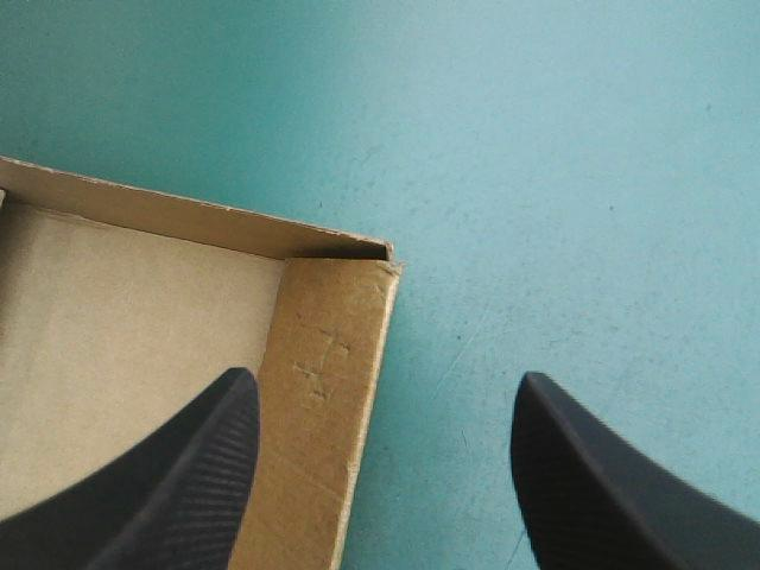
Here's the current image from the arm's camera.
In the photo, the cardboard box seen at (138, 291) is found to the left of the gripper.
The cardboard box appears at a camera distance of 12.8 in.
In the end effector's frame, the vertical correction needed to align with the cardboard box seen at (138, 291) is 2.3 in down.
